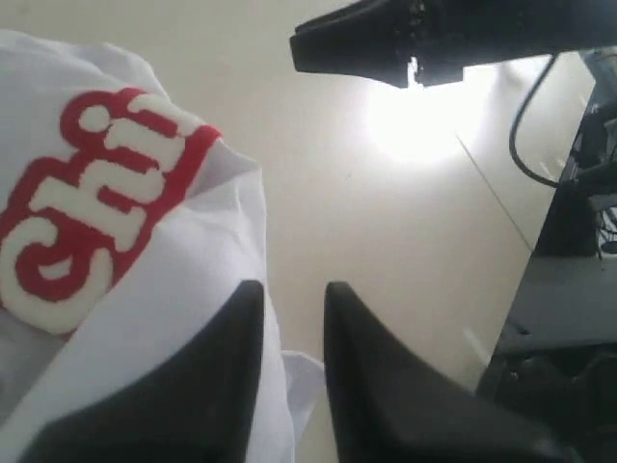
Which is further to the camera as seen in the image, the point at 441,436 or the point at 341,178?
the point at 341,178

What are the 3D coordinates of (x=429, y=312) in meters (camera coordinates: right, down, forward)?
(0.146, 0.121, 0.564)

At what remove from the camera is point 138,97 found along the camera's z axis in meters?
0.304

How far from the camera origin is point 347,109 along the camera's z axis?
2.033ft

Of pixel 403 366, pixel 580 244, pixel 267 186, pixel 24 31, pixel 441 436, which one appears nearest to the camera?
pixel 441 436

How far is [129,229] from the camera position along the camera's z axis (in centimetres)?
27.7

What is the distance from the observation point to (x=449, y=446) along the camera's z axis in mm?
49

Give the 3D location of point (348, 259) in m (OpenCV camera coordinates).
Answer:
(0.045, 0.054, 0.513)

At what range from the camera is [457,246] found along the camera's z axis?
2.158 ft

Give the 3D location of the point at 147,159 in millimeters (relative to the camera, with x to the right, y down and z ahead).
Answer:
(-95, -30, 286)

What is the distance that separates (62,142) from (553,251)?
120.6 centimetres

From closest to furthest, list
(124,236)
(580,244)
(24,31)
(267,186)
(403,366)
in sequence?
(403,366), (124,236), (24,31), (267,186), (580,244)

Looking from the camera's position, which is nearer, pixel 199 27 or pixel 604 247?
pixel 199 27

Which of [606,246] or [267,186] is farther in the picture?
[606,246]

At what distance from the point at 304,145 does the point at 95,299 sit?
318 millimetres

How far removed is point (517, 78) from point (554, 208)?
12.85 inches

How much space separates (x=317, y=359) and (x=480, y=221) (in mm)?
403

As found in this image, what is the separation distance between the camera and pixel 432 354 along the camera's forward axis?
0.076 metres

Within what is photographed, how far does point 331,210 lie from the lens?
52.6 centimetres

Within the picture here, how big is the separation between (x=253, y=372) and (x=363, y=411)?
27 mm

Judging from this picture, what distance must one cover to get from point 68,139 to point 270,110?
270 mm

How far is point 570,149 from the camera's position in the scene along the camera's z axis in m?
1.233

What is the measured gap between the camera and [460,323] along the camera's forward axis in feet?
1.947
